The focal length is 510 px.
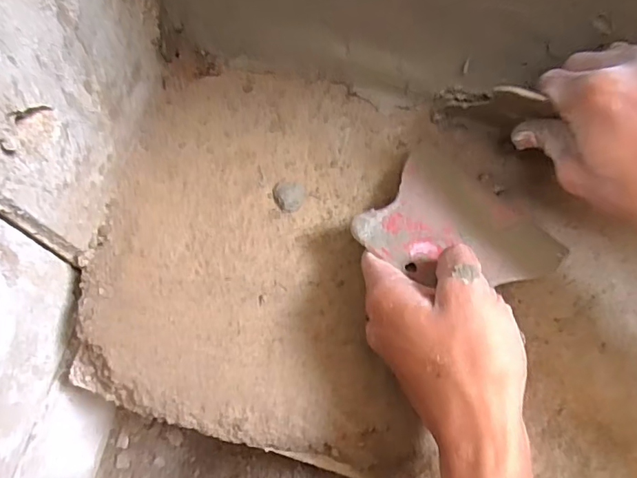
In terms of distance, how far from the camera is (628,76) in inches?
10.09

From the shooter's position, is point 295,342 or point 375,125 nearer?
point 295,342

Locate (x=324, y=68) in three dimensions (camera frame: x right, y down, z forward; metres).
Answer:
(0.005, -0.131, 0.392)

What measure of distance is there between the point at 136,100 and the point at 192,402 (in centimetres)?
21.9

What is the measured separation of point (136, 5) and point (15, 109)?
12.5 centimetres

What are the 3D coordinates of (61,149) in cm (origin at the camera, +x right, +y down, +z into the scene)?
(-15.3, -5.3, 30.1)

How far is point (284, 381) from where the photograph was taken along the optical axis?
344mm

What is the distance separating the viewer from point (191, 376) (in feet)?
1.116

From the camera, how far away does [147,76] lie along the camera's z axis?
37.8 cm

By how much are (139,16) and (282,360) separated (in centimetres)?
25.3

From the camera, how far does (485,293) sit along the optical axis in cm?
26.3

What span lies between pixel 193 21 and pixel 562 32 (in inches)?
10.09

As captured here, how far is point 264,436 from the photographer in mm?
343

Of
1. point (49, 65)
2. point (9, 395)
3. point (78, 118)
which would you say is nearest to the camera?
point (49, 65)

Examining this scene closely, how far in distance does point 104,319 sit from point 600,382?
1.126ft

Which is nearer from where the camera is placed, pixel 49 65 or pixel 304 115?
pixel 49 65

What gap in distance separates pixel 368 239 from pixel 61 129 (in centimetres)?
19.6

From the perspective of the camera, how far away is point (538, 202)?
15.25 inches

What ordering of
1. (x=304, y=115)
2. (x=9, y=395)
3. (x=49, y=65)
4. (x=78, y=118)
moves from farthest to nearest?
(x=304, y=115), (x=9, y=395), (x=78, y=118), (x=49, y=65)

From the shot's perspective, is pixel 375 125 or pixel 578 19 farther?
pixel 375 125

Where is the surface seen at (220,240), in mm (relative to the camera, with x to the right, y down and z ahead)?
(-71, 1, 371)

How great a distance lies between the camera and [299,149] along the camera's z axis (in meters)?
0.397

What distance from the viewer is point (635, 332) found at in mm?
365
